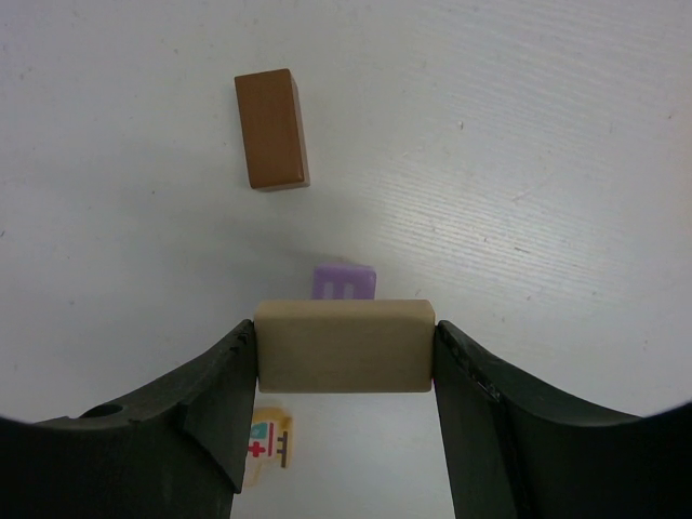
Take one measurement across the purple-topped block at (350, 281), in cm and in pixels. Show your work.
Actual span ≈ 3.2 cm
Edge pixels: (313, 281), (375, 281)
Span in pixels = 375 - 313 = 62 px
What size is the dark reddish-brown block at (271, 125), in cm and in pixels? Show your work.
Actual span ≈ 6.1 cm
Edge pixels: (263, 71), (281, 188)
Span in pixels = sqrt((281 - 263)^2 + (188 - 71)^2) = 118 px
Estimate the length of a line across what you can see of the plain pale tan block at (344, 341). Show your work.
Actual span ≈ 3.2 cm
Edge pixels: (344, 300), (344, 393)
Span in pixels = 393 - 300 = 93 px
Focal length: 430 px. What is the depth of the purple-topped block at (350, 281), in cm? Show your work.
Depth = focal length * actual span / span in pixels = 430 * 3.2 / 62 = 22.2 cm
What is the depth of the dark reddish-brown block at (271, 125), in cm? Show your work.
Depth = focal length * actual span / span in pixels = 430 * 6.1 / 118 = 22.2 cm
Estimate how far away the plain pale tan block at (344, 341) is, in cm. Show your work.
Depth = focal length * actual span / span in pixels = 430 * 3.2 / 93 = 14.8 cm
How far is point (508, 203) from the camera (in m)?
0.252
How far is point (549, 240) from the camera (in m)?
0.253
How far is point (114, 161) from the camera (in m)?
0.256
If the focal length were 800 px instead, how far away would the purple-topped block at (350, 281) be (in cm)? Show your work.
Depth = focal length * actual span / span in pixels = 800 * 3.2 / 62 = 41.3 cm
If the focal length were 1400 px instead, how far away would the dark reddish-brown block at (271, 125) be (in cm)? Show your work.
Depth = focal length * actual span / span in pixels = 1400 * 6.1 / 118 = 72.4 cm
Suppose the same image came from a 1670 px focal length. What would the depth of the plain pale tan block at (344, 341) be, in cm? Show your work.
Depth = focal length * actual span / span in pixels = 1670 * 3.2 / 93 = 57.5 cm
